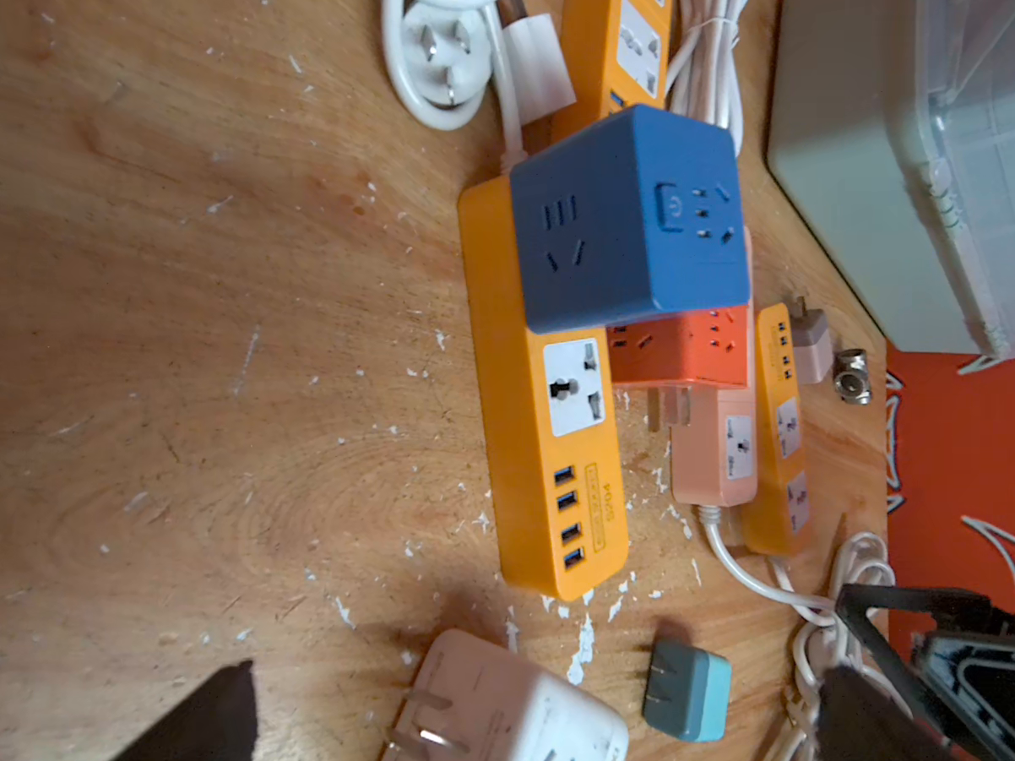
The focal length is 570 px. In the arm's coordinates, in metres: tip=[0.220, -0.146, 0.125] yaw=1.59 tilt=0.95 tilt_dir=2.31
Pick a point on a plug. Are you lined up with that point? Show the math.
Plug: at (506, 754)
Going straight down, the gripper lands at: (263, 576)
Gap right in the image ~ 0.050 m
Gap up in the image ~ -0.048 m
Image right, in the arm's axes = (cos(yaw), sin(yaw)) = (cos(1.59), sin(1.59)) = (-0.019, 1.000)
Image up, in the arm's axes = (-sin(yaw), cos(yaw)) = (-1.000, -0.019)
Move = gap right * image right + gap up * image up = 0.050 * (-0.019, 1.000) + (-0.048) * (-1.000, -0.019) = (0.047, 0.051) m
New position = tip + move = (0.220, -0.146) + (0.047, 0.051) = (0.267, -0.095) m
Distance to move = sqrt(0.047**2 + 0.051**2) = 0.069 m
Lined up (within 0.02 m)? 0.069 >= 0.02, so no
